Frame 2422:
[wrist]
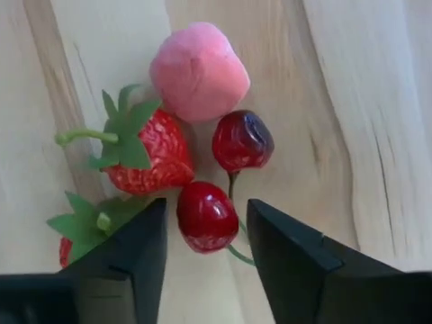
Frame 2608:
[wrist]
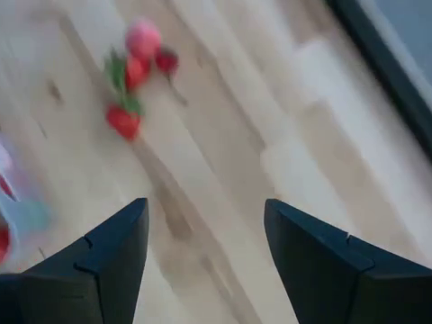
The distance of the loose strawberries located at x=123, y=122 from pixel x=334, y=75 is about 209 mm.
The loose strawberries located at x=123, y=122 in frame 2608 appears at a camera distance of 249 mm.
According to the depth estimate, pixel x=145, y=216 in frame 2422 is 86 mm from the camera.
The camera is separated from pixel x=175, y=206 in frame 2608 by 271 mm.
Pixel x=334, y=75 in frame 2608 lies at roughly 299 mm from the camera.
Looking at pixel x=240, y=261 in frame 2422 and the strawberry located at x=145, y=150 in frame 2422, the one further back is pixel x=240, y=261 in frame 2422.
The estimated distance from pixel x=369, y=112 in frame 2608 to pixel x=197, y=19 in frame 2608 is 192 mm.
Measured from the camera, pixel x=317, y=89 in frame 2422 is 119 mm away.
